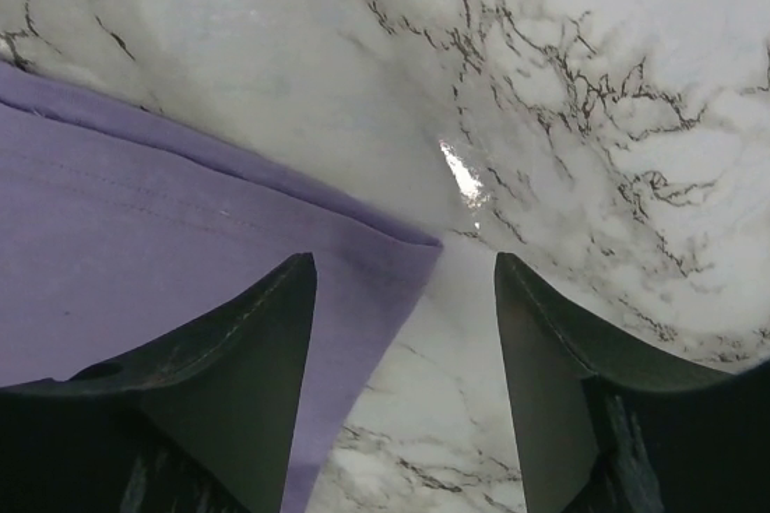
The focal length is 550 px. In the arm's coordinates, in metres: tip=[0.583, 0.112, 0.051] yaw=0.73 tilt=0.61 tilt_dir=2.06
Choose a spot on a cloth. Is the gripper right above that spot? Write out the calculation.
Cloth: pixel (122, 221)
Going straight down, the gripper lands at: (392, 229)
Error right in the picture ≈ -0.081 m
Error up in the picture ≈ 0.009 m
Picture right, in the arm's axes = (cos(yaw), sin(yaw)) = (cos(0.73), sin(0.73)) = (0.745, 0.667)
Picture up, in the arm's axes = (-sin(yaw), cos(yaw)) = (-0.667, 0.745)
Move = error right × picture right + error up × picture up = -0.081 × (0.745, 0.667) + 0.009 × (-0.667, 0.745) = (-0.066, -0.047) m
New position = tip + move = (0.583, 0.112) + (-0.066, -0.047) = (0.517, 0.065) m
Distance to move = √((-0.066)² + (-0.047)²) = 0.081 m
Lined up (within 0.02 m)? 0.081 ≥ 0.02, so no
